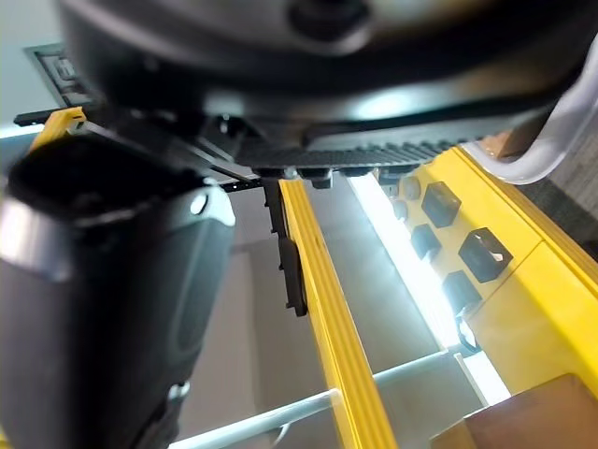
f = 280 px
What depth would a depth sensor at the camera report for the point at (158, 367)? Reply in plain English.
The point at (158, 367) appears at a camera distance of 0.059 m.

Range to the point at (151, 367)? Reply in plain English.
The point at (151, 367) lies at roughly 0.057 m from the camera.

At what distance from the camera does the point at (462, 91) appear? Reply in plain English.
The distance from the camera to the point at (462, 91) is 0.049 m.

